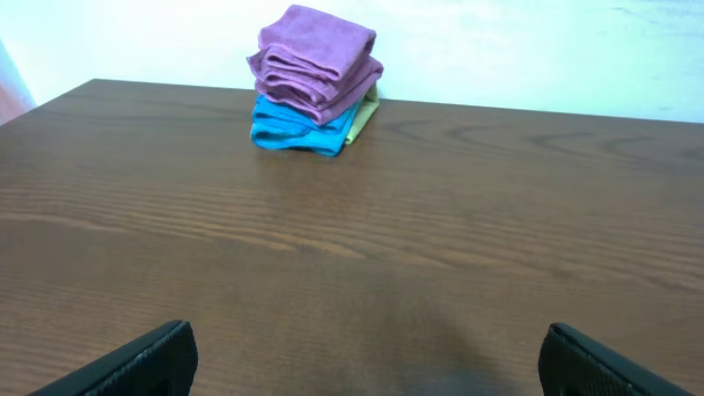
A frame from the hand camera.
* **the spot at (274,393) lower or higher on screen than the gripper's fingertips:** Lower.
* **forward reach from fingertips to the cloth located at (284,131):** 377 millimeters.
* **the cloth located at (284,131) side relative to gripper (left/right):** Left.
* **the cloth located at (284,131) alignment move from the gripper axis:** Left by 98 millimeters, then down by 43 millimeters.
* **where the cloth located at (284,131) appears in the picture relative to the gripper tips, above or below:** Above.
